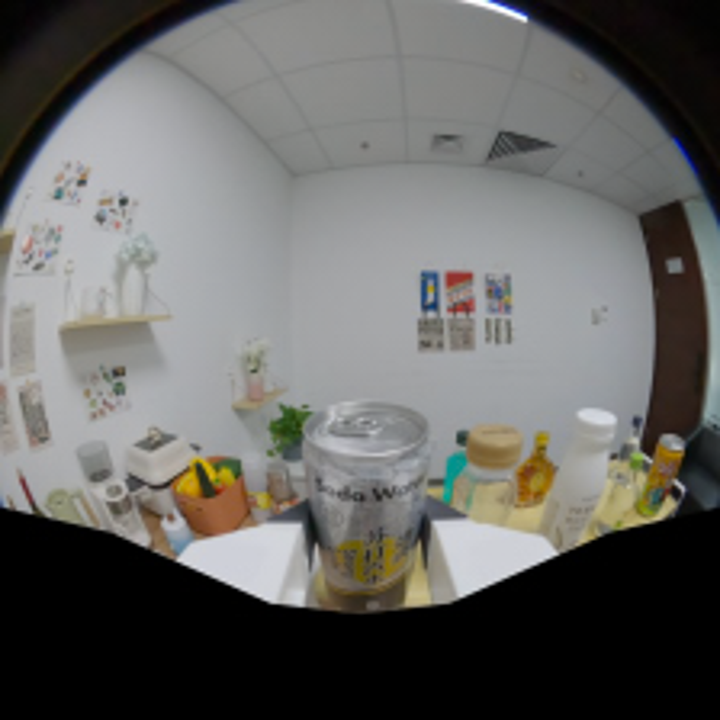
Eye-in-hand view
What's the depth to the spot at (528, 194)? 164.9 centimeters.
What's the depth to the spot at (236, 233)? 126.9 centimeters.
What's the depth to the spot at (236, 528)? 63.4 centimeters.
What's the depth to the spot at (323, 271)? 198.5 centimeters.
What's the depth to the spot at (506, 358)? 185.6 centimeters.
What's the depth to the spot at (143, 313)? 64.4 centimeters.
